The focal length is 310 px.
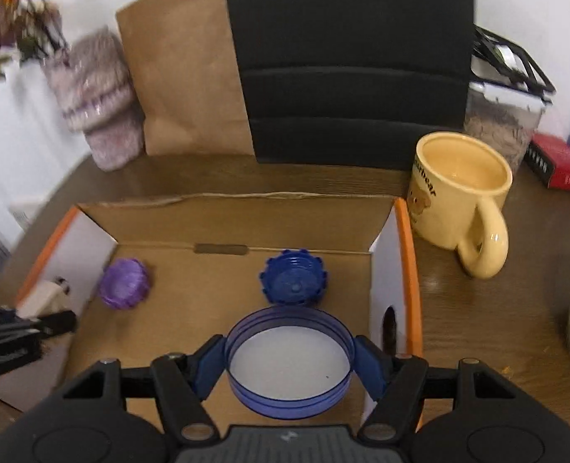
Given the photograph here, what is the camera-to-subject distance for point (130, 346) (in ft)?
0.797

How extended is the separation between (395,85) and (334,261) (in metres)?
0.198

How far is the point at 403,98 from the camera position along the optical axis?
295 mm

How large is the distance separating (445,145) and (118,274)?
1.151 ft

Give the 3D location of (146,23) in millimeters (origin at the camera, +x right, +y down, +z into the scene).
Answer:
(-195, -302, 334)

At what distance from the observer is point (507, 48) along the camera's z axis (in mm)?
243

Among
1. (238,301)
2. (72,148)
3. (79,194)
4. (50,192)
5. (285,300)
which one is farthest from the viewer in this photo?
(50,192)

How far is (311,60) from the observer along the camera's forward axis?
0.966ft

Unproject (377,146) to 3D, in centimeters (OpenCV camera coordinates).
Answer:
(10.8, -10.2, 34.7)

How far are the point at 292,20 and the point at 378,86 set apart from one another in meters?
0.114

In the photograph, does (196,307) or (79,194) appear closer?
(196,307)

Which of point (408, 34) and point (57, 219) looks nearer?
point (408, 34)

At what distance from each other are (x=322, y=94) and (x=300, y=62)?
0.044 meters

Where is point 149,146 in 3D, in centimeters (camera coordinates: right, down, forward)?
(-22.7, -14.8, 47.5)

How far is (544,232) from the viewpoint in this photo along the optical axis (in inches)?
10.35

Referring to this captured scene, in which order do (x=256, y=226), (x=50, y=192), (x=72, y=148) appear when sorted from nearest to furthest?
(x=256, y=226), (x=72, y=148), (x=50, y=192)

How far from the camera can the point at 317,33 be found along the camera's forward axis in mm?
270

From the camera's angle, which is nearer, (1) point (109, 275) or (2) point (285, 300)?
(2) point (285, 300)

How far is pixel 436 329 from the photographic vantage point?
0.217 metres

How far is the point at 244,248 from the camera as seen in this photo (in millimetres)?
302

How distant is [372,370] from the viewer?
3.84 inches

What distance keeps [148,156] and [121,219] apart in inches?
8.64
